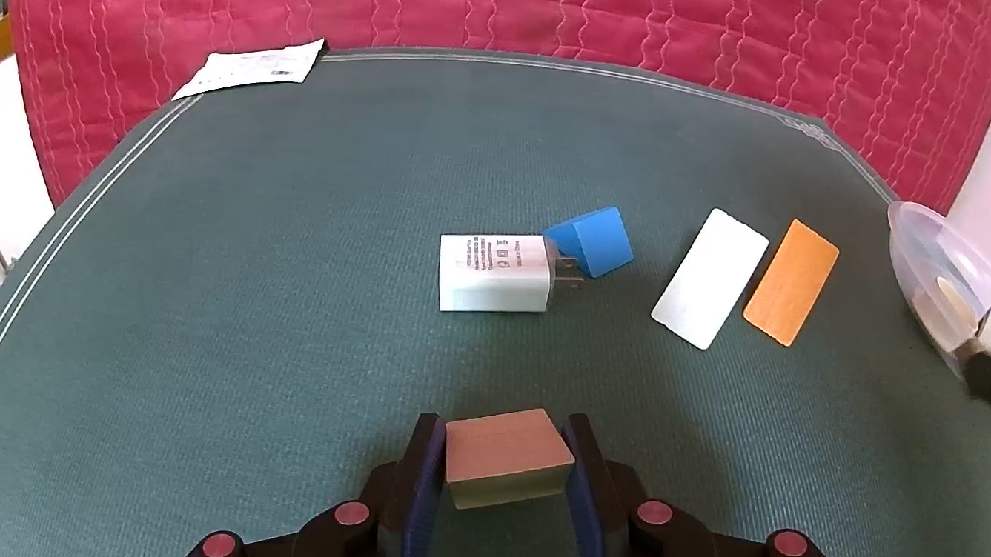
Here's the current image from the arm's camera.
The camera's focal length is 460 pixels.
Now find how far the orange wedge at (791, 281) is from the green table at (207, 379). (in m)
Looks like 0.260 m.
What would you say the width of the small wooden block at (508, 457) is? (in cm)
2.9 cm wide.
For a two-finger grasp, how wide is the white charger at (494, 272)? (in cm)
About 3.1 cm across.
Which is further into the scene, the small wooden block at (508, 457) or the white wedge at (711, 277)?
The farther one is the white wedge.
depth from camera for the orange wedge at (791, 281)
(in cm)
19.1 cm or so.
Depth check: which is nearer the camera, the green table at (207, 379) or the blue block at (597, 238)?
The green table is the nearer one.
